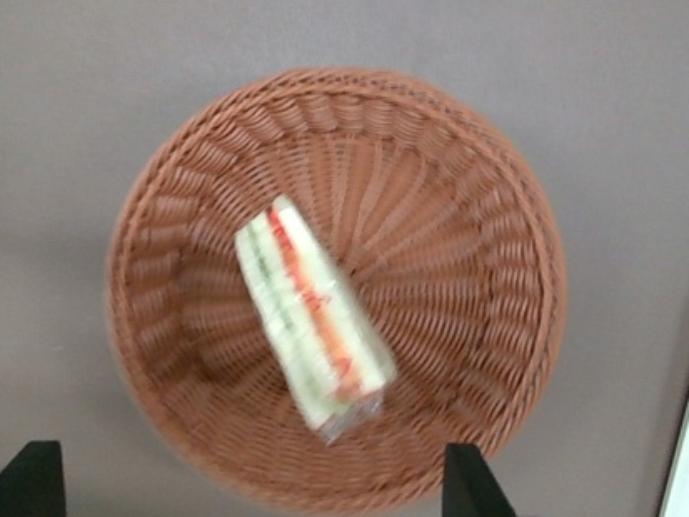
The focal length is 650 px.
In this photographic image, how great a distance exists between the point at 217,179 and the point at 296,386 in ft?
0.536

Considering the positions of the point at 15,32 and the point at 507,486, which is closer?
the point at 15,32

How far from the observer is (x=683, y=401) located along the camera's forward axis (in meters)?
0.491

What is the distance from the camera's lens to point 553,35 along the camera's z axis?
0.446 m

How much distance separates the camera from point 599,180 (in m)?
0.463

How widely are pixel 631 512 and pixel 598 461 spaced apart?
0.050m

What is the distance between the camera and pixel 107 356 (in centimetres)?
47.4

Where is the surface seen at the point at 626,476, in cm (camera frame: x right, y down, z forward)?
(21.1, 16.3, 50.0)

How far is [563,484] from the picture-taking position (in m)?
0.499

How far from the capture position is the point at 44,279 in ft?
1.519

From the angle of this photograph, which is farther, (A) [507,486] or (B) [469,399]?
(A) [507,486]

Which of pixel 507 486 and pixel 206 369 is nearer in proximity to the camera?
pixel 206 369

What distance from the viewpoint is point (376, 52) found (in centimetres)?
44.4

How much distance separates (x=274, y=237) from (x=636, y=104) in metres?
0.267

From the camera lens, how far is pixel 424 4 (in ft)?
1.442

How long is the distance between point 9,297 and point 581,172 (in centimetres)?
42.3

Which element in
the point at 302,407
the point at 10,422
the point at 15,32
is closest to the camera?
the point at 302,407

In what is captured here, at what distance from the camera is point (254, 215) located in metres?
0.447

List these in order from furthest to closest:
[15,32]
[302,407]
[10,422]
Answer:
[10,422], [15,32], [302,407]

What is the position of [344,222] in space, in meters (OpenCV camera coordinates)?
(-0.001, -0.025, 0.449)

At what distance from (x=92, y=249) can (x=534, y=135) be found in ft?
1.066

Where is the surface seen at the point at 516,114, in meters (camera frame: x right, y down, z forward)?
(0.118, -0.100, 0.453)

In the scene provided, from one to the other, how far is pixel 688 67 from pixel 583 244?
13.8cm
